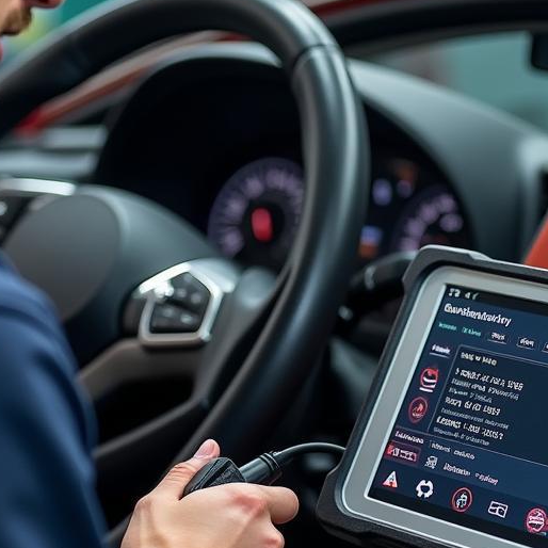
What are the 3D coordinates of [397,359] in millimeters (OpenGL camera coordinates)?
(91, -63, -1099)

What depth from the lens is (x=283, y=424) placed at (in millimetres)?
1385

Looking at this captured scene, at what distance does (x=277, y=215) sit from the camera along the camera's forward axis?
6.30ft

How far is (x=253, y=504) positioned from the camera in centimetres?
99

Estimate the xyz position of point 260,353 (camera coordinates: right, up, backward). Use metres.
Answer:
(-0.01, -0.06, -1.21)

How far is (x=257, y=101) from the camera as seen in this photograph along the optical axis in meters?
1.90

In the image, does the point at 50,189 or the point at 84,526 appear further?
the point at 50,189

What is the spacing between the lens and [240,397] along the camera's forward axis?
1.19 meters

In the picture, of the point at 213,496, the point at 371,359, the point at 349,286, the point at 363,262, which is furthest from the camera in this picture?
the point at 363,262

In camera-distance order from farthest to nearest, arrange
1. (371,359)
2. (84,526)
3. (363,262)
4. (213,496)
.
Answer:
(363,262) > (371,359) > (213,496) > (84,526)

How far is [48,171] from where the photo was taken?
216 centimetres

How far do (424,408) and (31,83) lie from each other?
0.78 meters

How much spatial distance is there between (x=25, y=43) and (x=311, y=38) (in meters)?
8.88

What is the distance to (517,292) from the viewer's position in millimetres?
1058

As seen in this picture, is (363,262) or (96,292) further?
(363,262)

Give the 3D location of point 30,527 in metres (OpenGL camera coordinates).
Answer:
(-0.11, -0.12, -0.69)

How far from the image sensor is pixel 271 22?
1381 mm

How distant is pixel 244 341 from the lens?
4.35 feet

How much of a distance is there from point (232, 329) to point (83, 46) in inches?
17.6

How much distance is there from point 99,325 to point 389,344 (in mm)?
430

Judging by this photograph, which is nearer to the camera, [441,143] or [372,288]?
[372,288]

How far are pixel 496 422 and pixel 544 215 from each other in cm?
77

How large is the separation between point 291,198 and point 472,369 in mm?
870
